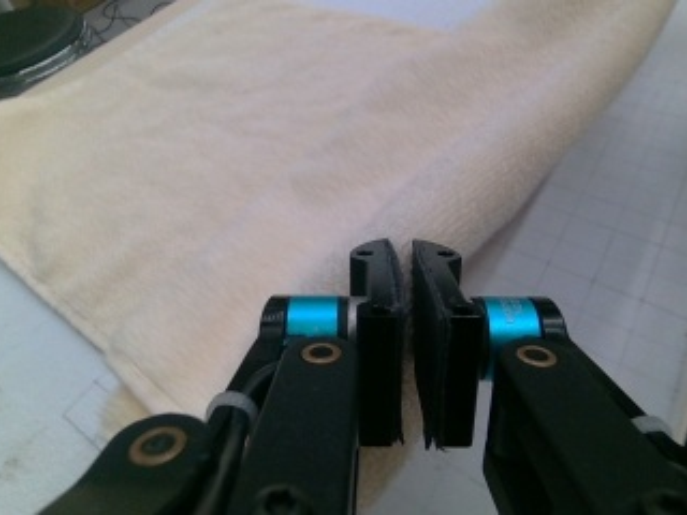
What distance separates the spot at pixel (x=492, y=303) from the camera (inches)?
3.3 inches.
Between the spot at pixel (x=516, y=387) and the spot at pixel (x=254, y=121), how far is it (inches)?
13.1 inches.
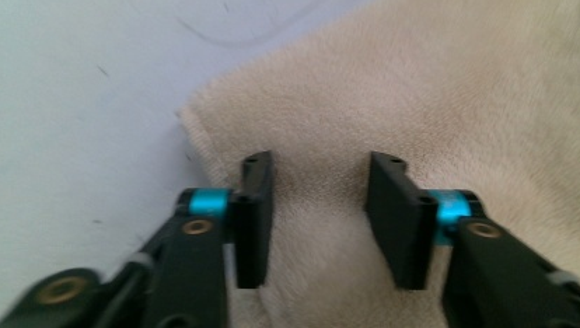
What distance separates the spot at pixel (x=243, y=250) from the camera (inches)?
3.0 inches.
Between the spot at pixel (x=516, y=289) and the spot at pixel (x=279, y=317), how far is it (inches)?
2.2 inches.
